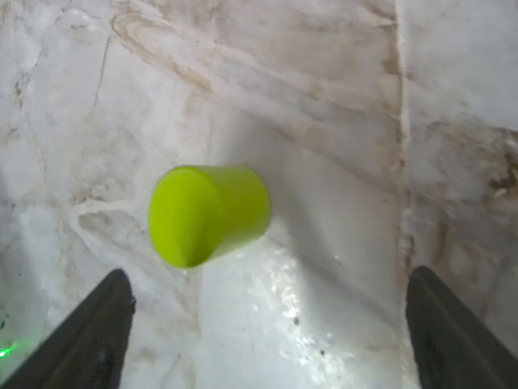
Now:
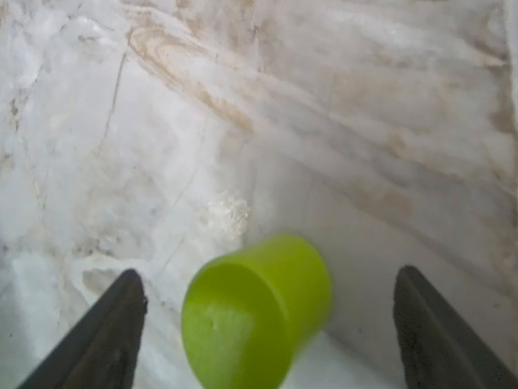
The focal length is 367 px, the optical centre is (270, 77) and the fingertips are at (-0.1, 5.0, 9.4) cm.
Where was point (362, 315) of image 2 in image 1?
[291, 220]
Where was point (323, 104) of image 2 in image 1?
[263, 64]
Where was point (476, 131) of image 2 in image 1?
[373, 74]
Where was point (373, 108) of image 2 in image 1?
[300, 64]
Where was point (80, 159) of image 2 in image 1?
[75, 126]
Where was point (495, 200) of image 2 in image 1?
[385, 124]
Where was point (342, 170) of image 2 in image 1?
[277, 113]
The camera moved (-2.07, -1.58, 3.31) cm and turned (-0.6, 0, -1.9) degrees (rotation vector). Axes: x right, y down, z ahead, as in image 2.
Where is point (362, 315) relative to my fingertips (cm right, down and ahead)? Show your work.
In image 1: (291, 220)
Lens distortion: small
With the camera's turn undone = (291, 220) rotated by (0.6, 0, 1.9) degrees = (286, 216)
Parallax in y = 216 - 315 = -99 px
Pixels from centre = 216 - 77 = 139 px
Depth = (focal length × move down - pixels from centre × move ahead) / parallax = (367 × (-1.58) - 139 × 3.31) / (-99) = (-579.86 - 460.09) / (-99) = -1039.95 / (-99) = 10.5 cm
Right of the camera ≈ 2.6 cm
Down from the camera ≈ 6.4 cm
From the fingertips = (right, down, depth) - fingertips = (2.6, 6.4, 10.5) - (-0.1, 5.0, 9.4) = (2.7, 1.4, 1.1) cm
Is that point where the fingertips would close? maybe
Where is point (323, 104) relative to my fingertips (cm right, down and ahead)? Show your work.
In image 1: (263, 64)
Lens distortion: small
With the camera's turn undone = (263, 64) rotated by (0.6, 0, 1.9) degrees = (263, 60)
Parallax in x = 263 - 323 = -60 px
Pixels from centre = 263 - 270 = -7 px
Depth = (focal length × move right - pixels from centre × move ahead) / parallax = (367 × (-2.07) - (-7) × 3.31) / (-60) = (-759.69 - (-23.17)) / (-60) = -736.52 / (-60) = 12.3 cm
Right of the camera = (x - centre x) × depth / focal length = (323 - 270) × 12.3 / 367 = 1.8 cm
Down from the camera = (y - centre y) × depth / focal length = (104 - 77) × 12.3 / 367 = 0.9 cm
From the fingertips = (right, down, depth) - fingertips = (1.8, 0.9, 12.3) - (-0.1, 5.0, 9.4) = (1.9, -4.1, 2.9) cm
Is that point where the fingertips would close? no
